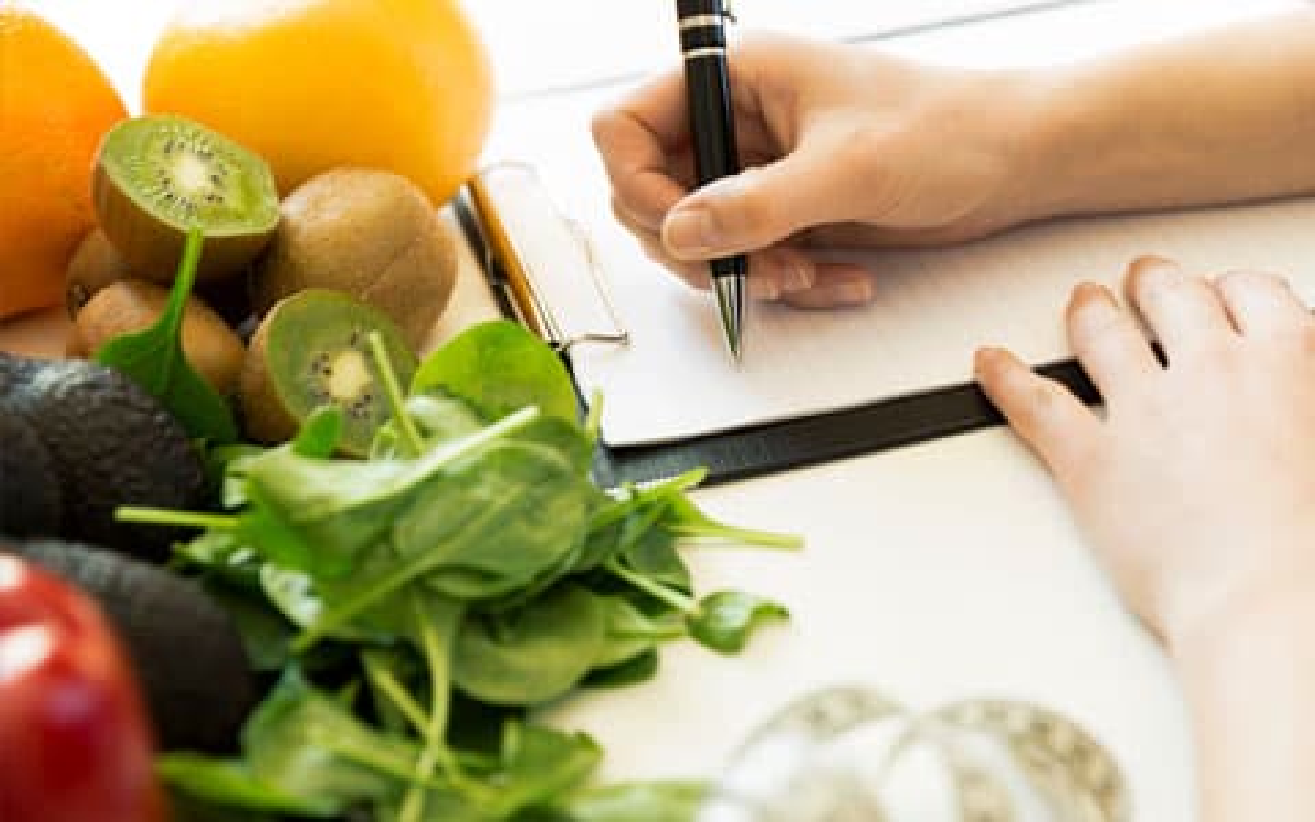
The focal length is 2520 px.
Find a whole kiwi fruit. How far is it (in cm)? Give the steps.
Location: (362, 247)
Edges: (278, 231), (456, 269)
Size in the image = sqrt((456 - 278)^2 + (269 - 231)^2) = 182 px
True size: about 5.3 cm
Distance = focal length * true size / size in the image = 2520 * 5.3 / 182 = 73.4 cm
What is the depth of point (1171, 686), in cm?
64.4
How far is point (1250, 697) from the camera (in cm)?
62.3
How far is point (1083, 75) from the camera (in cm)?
82.2
